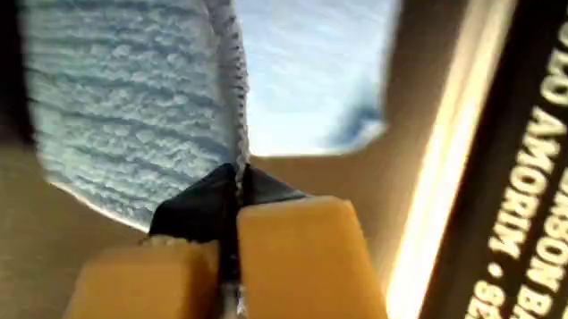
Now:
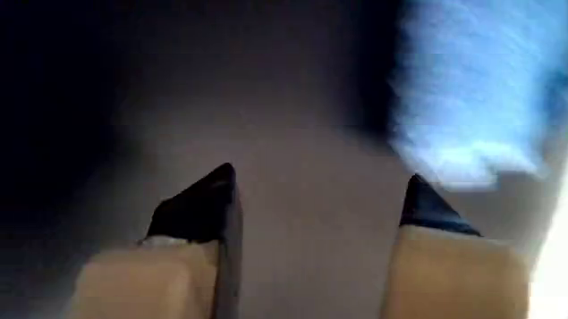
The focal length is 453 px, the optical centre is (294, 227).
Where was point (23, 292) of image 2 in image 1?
out of view
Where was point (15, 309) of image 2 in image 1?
out of view
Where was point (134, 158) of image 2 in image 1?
out of view
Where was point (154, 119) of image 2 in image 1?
out of view
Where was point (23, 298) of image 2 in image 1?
out of view
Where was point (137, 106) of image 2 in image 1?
out of view
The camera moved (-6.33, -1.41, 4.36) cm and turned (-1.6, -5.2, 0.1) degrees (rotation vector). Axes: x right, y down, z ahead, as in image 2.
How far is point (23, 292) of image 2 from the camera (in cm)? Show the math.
Match in image 1: out of view, so can't triangulate
Estimated depth: about 14.0 cm
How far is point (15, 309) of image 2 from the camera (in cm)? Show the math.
Match in image 1: out of view, so can't triangulate
Estimated depth: about 14.0 cm
